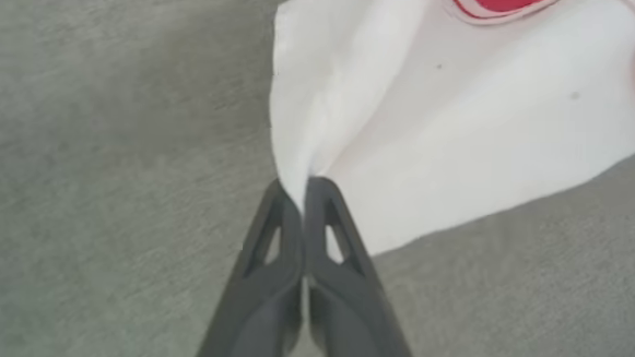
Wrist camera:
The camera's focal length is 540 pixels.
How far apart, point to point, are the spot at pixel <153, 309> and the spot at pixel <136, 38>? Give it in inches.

4.1 inches

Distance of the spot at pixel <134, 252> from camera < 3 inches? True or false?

false

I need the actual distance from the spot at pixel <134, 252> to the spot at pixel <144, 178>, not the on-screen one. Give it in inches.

1.1 inches

